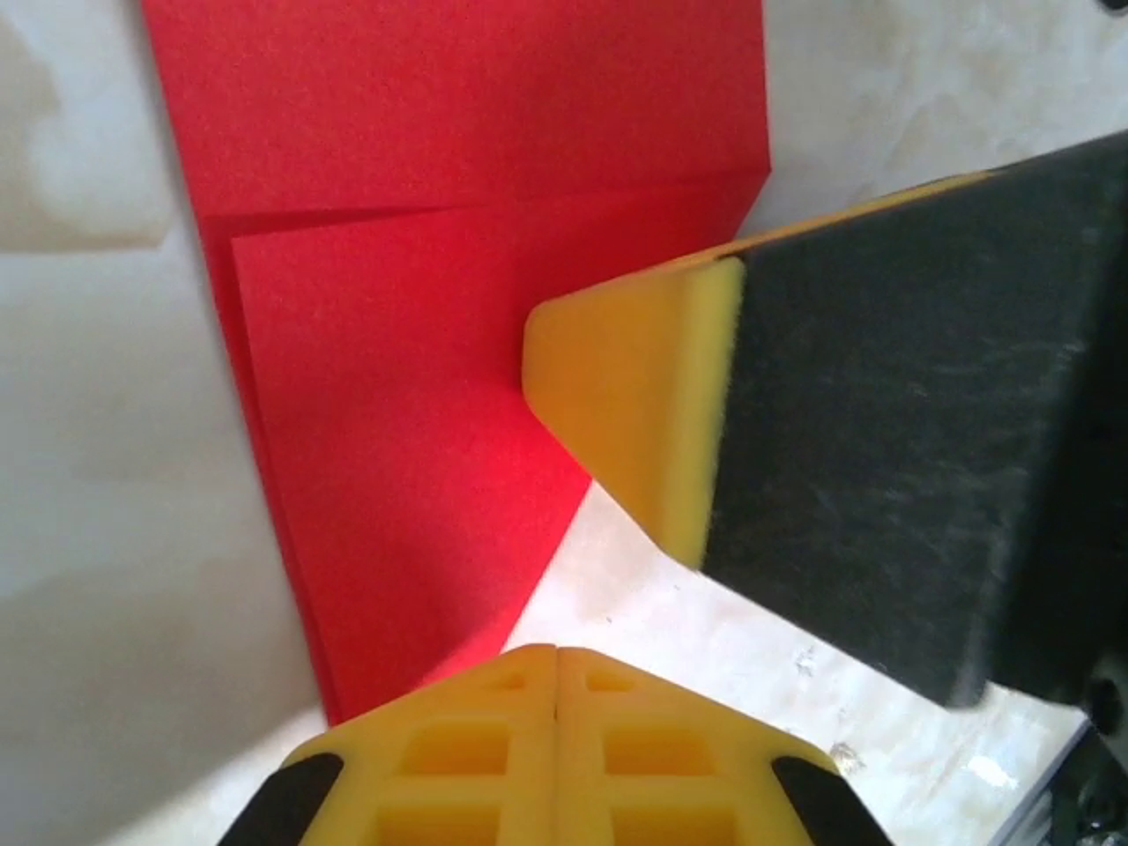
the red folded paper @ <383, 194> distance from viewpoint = 89 mm
